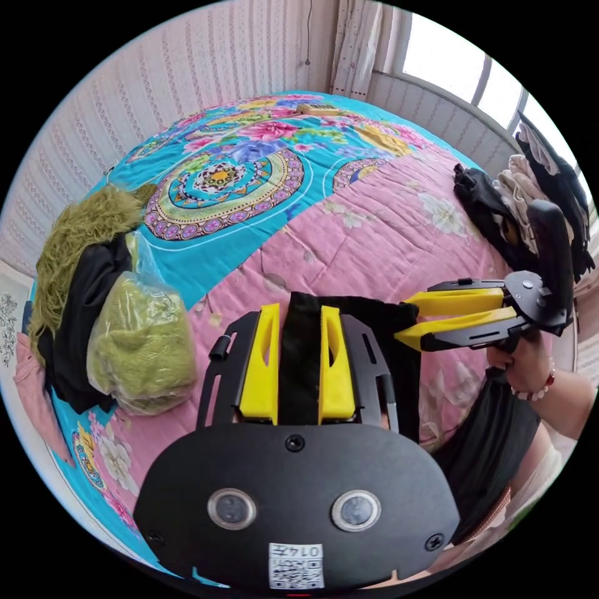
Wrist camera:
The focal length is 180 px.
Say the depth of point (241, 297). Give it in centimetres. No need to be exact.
about 19 cm

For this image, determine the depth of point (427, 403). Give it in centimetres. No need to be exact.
about 16 cm

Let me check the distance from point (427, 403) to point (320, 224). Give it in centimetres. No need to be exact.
about 27 cm

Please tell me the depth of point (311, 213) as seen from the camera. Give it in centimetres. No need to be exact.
about 24 cm

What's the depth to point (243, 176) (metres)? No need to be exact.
about 0.27 m

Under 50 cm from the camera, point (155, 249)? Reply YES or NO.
YES

